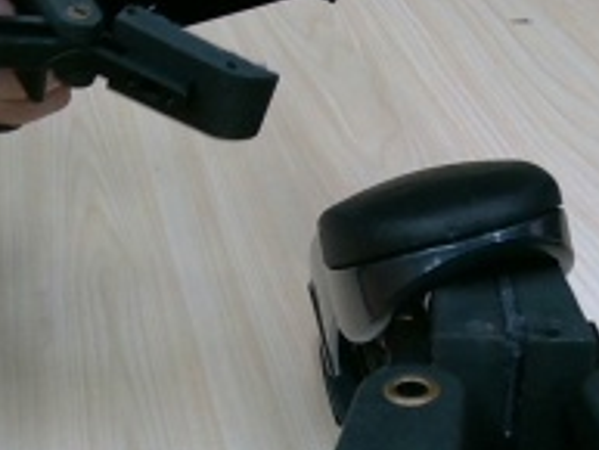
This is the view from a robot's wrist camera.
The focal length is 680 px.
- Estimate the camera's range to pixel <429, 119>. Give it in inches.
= 16.3
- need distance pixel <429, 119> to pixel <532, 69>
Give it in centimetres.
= 8.2
